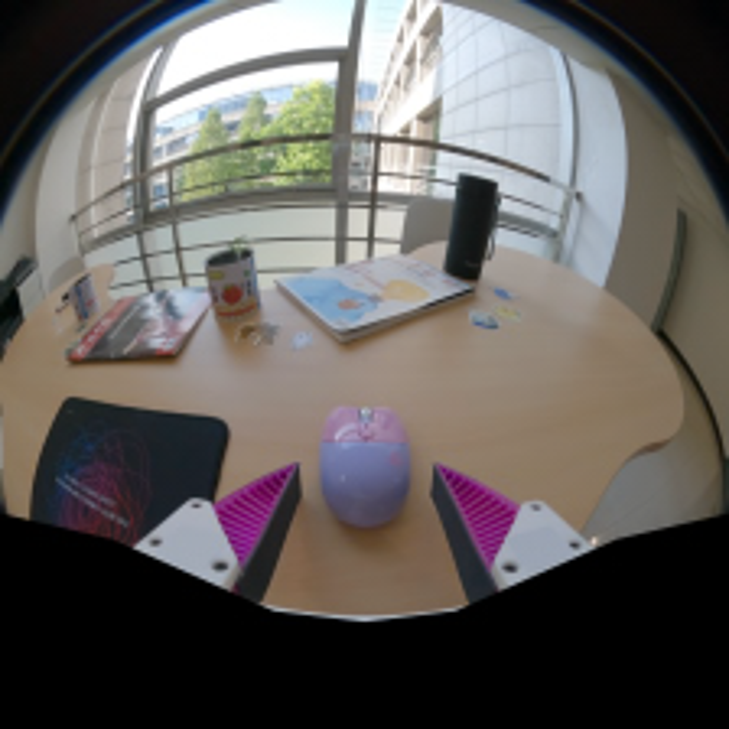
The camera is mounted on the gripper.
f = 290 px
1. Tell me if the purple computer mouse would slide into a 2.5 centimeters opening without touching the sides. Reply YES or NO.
NO
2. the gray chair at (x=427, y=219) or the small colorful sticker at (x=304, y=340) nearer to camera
small colorful sticker
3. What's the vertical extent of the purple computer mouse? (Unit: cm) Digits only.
4.6
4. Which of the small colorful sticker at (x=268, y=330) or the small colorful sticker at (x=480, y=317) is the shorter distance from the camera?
small colorful sticker at (x=268, y=330)
